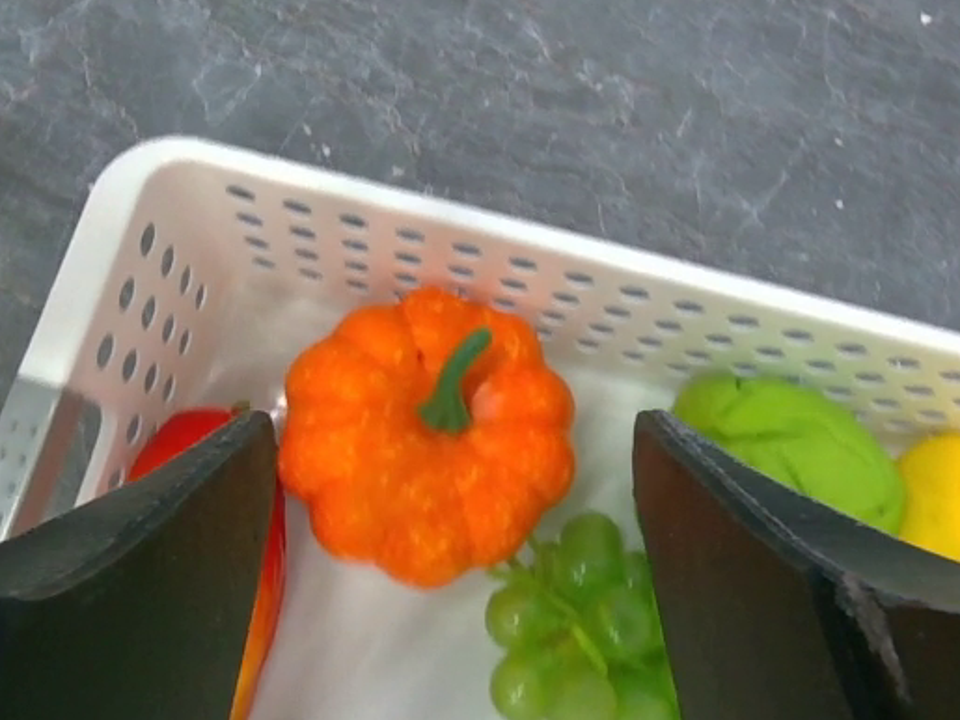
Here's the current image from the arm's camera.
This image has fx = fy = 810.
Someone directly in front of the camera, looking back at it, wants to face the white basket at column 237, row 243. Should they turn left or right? Right
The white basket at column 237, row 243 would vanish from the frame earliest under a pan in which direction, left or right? Right
